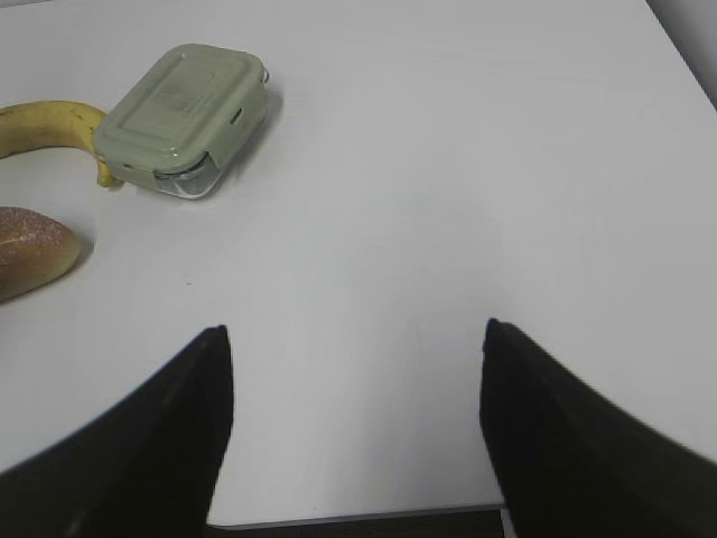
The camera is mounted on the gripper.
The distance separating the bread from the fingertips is 13.8 inches.
